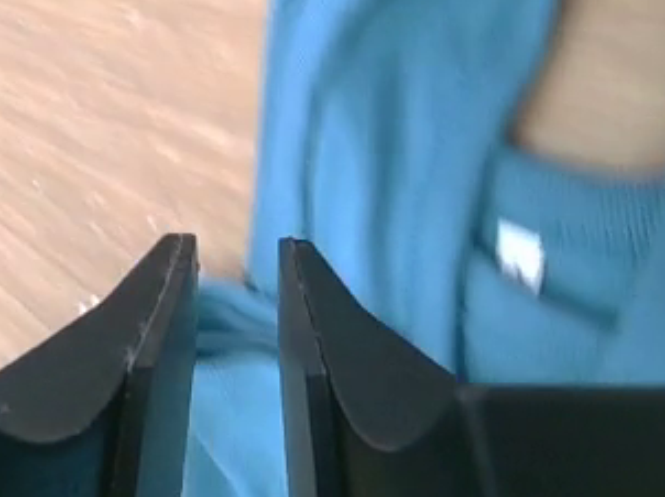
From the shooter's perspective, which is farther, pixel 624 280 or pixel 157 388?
pixel 624 280

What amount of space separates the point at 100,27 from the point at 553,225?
0.189 m

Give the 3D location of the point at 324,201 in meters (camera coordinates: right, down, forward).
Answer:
(-0.002, -0.013, 0.230)

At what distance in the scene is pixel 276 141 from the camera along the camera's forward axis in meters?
0.231

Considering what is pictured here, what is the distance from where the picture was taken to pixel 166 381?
0.387 feet

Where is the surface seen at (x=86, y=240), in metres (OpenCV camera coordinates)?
(-0.095, -0.003, 0.328)

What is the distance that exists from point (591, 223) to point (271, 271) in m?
0.095

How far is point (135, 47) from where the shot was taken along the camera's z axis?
0.293 metres

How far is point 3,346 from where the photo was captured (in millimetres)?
386

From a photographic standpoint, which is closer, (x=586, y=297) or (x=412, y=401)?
(x=412, y=401)

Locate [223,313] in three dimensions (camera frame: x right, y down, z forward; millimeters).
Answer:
(-35, 20, 274)

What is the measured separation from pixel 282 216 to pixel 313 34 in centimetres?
5.3

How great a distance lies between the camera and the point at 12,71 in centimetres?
35.6

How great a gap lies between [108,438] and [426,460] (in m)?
0.040

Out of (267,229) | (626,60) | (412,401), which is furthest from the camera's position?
(267,229)

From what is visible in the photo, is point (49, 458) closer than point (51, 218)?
Yes

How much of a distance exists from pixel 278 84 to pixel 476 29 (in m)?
0.054

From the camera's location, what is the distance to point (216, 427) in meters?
0.273

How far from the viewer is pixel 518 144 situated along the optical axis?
201mm

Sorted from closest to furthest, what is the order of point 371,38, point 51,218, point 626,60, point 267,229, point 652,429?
point 652,429 → point 626,60 → point 371,38 → point 267,229 → point 51,218

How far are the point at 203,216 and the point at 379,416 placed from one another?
212 mm

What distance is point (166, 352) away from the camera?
0.381 ft

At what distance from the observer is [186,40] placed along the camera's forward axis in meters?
0.275
